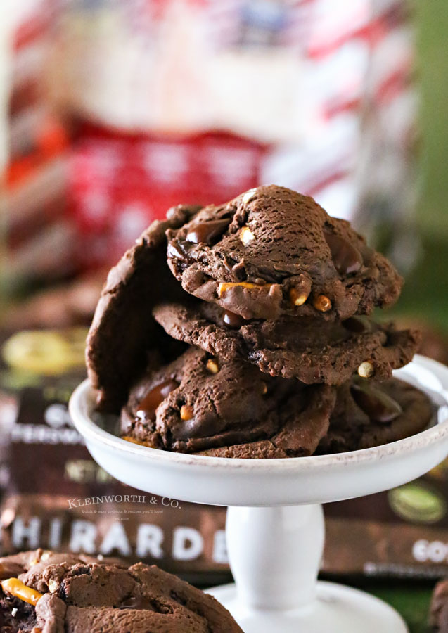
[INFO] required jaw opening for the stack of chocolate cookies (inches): 4
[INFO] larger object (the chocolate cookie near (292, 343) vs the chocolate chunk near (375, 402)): chocolate cookie
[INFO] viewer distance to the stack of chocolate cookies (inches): 13
